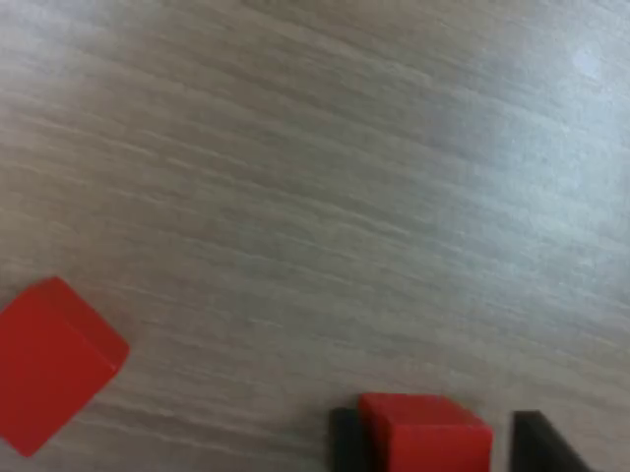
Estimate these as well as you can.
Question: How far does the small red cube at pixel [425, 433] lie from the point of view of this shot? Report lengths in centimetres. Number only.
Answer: 13.7

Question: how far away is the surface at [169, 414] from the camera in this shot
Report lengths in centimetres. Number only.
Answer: 15.3

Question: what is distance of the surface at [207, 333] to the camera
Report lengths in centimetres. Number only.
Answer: 15.4

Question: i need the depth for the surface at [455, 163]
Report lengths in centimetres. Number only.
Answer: 16.6

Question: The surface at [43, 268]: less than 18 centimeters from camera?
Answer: yes

